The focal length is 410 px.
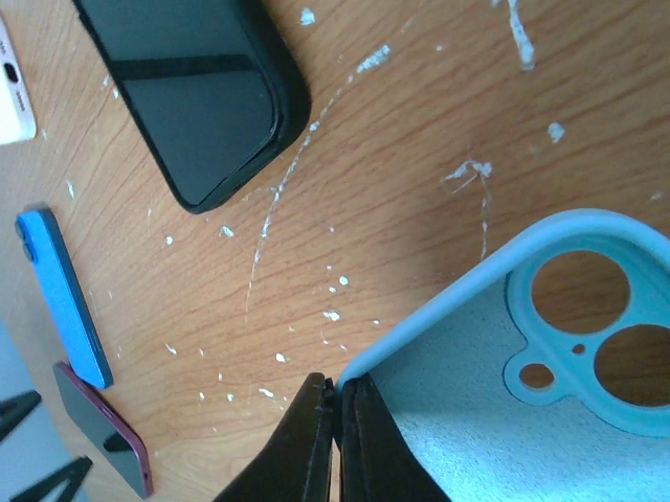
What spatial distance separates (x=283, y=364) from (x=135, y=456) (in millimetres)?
234

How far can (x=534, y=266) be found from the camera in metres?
0.091

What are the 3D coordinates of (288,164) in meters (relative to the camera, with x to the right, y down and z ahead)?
(-0.015, -0.027, 0.132)

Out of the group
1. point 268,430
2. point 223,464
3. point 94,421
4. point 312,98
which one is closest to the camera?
point 312,98

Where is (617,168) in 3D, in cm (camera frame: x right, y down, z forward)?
(5.5, -1.6, 7.8)

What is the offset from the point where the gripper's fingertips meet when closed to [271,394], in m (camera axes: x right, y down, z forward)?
(-0.029, 0.032, 0.086)

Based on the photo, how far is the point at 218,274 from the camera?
17.8cm

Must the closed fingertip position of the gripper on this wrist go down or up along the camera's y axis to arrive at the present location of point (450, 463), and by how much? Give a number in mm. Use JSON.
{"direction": "down", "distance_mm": 24}

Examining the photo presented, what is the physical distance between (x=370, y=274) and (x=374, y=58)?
60mm

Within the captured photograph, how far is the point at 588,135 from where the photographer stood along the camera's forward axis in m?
0.080

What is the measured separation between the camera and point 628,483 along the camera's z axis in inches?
3.44

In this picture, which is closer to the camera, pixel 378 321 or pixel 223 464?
pixel 378 321

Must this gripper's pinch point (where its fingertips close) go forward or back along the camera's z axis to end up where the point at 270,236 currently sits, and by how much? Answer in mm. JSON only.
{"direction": "forward", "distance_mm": 53}

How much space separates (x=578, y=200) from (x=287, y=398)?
137mm

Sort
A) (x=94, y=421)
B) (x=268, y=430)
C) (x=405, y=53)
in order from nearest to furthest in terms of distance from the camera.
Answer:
1. (x=405, y=53)
2. (x=268, y=430)
3. (x=94, y=421)

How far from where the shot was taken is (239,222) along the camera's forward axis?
0.516 feet

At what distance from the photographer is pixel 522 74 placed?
3.29 inches

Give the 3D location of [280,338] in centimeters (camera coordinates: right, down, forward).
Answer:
(-2.2, 3.6, 16.4)

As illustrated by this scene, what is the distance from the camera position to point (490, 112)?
9.0 centimetres

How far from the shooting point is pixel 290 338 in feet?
0.524

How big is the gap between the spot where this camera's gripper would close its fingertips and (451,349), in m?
0.028

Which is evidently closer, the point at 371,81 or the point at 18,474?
the point at 371,81

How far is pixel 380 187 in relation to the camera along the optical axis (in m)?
0.113

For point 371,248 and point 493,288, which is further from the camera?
point 371,248

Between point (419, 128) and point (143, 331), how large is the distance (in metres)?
0.218

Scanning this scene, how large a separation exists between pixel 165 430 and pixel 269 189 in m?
0.222

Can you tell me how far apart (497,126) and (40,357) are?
554mm
